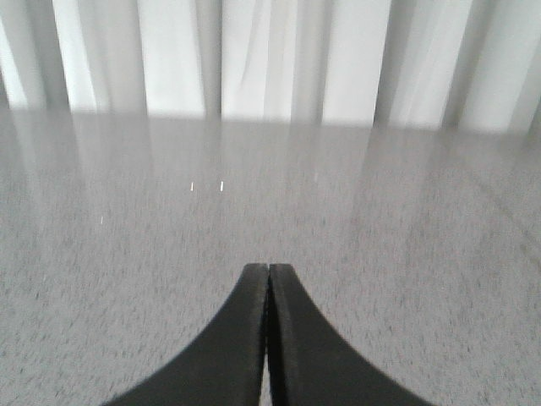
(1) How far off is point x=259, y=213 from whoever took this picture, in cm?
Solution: 49.3 cm or so.
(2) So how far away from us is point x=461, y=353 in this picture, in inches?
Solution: Its depth is about 13.2 in.
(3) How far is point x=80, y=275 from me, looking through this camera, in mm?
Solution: The depth is 386 mm.
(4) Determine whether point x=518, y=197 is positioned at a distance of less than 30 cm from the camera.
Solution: No
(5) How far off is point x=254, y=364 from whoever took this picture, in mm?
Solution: The camera is 73 mm from point x=254, y=364.
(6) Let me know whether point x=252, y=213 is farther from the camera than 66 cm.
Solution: No
